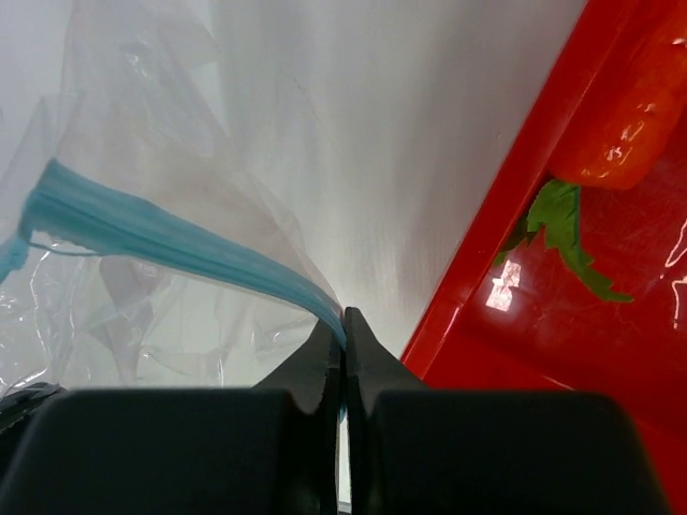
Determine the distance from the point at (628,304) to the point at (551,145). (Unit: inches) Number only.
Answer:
5.2
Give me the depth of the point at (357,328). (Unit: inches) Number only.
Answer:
4.7
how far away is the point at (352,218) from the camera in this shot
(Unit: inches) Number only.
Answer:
9.8
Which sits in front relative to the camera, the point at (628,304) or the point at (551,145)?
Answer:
point at (551,145)
